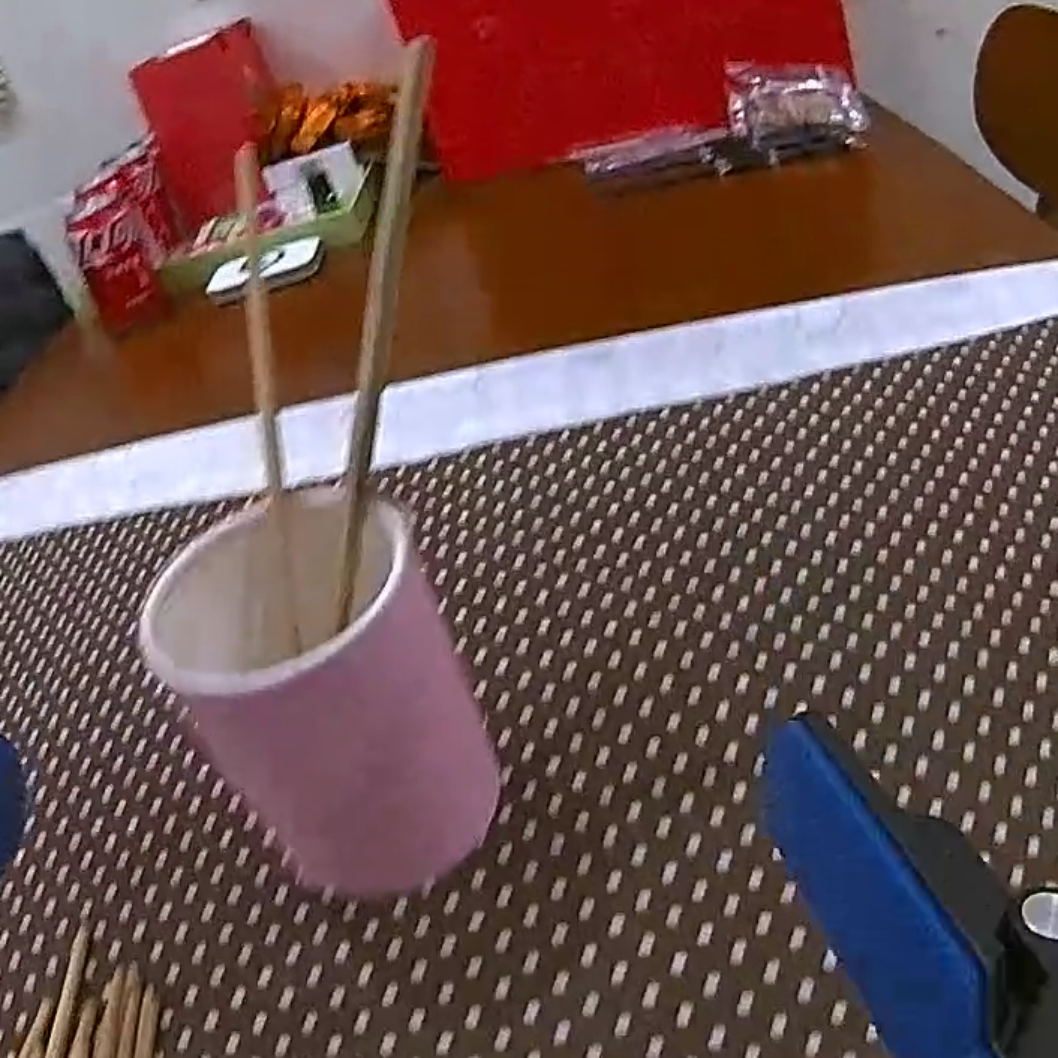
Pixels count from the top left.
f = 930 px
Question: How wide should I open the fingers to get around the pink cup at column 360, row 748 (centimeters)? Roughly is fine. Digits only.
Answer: 8

